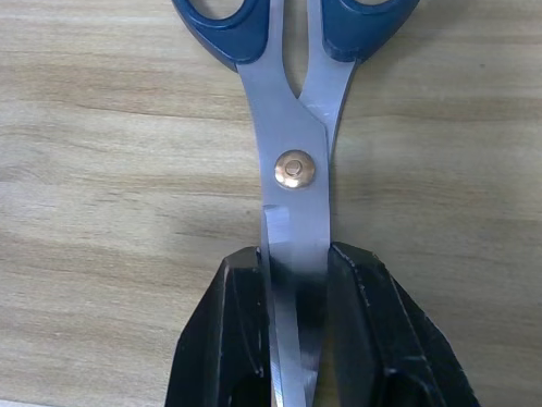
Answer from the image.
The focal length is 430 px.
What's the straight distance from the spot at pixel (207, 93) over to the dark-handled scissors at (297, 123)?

3.1 cm

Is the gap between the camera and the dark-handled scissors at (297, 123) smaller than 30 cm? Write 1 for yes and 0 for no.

1

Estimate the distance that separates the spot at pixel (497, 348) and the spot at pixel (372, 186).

5.1 cm

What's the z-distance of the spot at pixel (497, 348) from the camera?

10.4 cm

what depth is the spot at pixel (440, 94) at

12.0 cm

